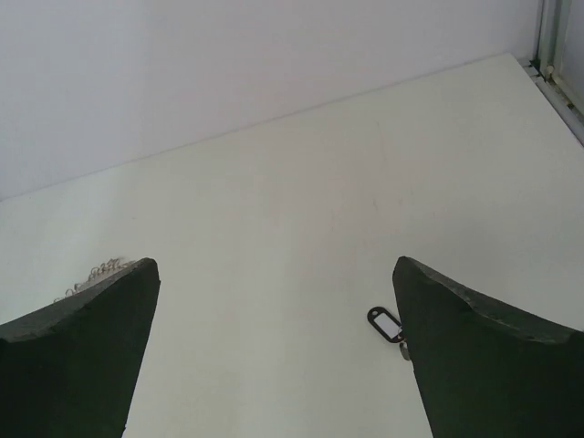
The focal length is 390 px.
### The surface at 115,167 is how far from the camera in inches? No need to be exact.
32

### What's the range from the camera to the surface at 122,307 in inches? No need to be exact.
4

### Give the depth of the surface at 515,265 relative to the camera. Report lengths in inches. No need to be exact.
15

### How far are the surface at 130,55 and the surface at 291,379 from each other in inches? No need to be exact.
22

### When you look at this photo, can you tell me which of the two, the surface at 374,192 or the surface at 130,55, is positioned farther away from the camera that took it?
surface at 130,55

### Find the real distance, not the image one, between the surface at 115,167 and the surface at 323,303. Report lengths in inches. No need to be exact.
23

